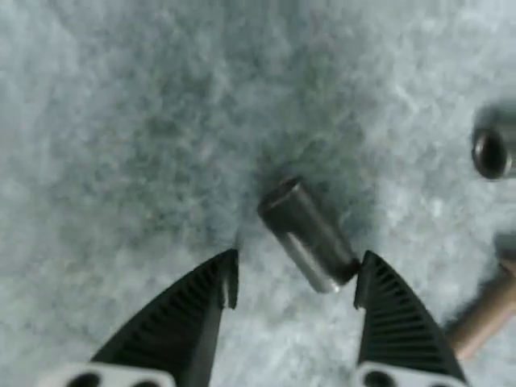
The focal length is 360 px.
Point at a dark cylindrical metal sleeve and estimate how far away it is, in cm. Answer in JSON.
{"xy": [308, 234], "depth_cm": 11.4}
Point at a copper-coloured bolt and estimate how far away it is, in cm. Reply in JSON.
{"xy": [484, 318], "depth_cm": 13.3}
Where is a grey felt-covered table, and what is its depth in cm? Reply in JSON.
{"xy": [122, 121], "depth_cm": 11.8}
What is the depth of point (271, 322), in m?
0.13
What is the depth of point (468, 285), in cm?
13.2
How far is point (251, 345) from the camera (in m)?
0.13
